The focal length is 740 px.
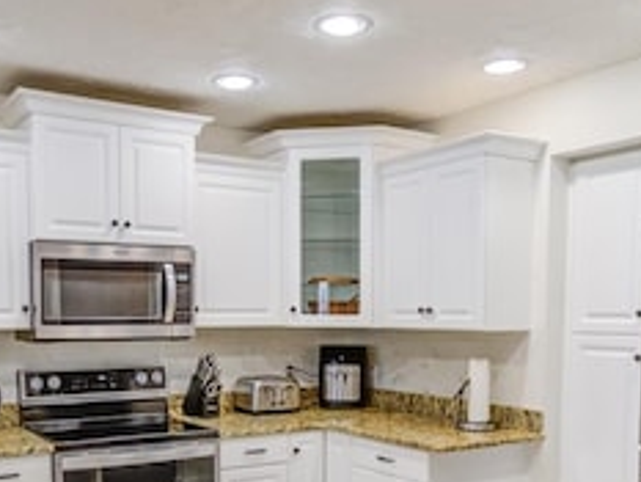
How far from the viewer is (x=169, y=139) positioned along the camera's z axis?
3.41 metres

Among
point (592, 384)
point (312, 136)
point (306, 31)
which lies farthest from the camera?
point (312, 136)

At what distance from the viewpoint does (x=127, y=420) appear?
3.38 metres

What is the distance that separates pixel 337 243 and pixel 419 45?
4.16 ft

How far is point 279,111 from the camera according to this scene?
3818mm

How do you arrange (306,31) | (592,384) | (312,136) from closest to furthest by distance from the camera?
(306,31) → (592,384) → (312,136)

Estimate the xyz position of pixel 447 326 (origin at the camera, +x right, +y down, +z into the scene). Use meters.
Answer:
(0.57, 0.42, 3.46)

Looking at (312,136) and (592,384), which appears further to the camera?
(312,136)

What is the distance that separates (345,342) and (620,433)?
1.65 metres

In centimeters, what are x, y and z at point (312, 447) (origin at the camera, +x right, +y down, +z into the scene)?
(-5, 101, 345)

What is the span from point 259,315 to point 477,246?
1130mm

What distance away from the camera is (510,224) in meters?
3.41

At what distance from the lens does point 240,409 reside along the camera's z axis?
3842 mm

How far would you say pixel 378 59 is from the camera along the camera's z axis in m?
3.06

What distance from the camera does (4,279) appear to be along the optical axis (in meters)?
3.03

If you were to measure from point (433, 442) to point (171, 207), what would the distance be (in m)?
1.56

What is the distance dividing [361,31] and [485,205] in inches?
39.2

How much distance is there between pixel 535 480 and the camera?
3340mm

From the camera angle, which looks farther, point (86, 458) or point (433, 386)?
point (433, 386)

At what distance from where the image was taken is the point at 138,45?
9.34ft

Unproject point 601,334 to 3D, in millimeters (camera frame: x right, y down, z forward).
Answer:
(1189, 425, 3244)

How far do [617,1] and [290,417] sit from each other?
2.27 m
